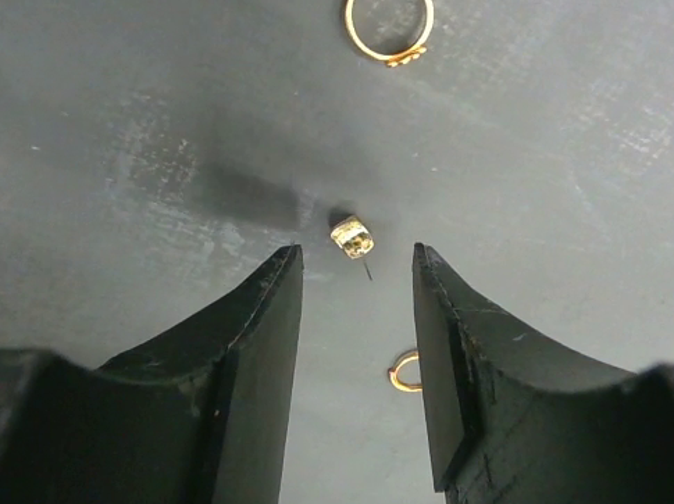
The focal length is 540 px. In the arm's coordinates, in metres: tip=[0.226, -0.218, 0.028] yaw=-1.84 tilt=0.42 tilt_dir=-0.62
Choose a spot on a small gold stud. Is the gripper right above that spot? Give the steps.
Small gold stud: pixel (350, 233)
Going straight down, the gripper lands at: (348, 233)
Offset right in the picture ≈ 0.001 m
Offset up in the picture ≈ 0.000 m
Picture right, in the arm's axes = (cos(yaw), sin(yaw)) = (cos(-1.84), sin(-1.84)) = (-0.266, -0.964)
Picture up, in the arm's axes = (-sin(yaw), cos(yaw)) = (0.964, -0.266)
Move = offset right × picture right + offset up × picture up = 0.001 × (-0.266, -0.964) + 0.000 × (0.964, -0.266) = (0.000, -0.001) m
Goal = tip + move = (0.226, -0.218) + (0.000, -0.001) = (0.226, -0.219) m
Distance to move = √(0.000² + (-0.001)²) = 0.001 m
Lined up (within 0.02 m)? 0.001 < 0.02, so yes
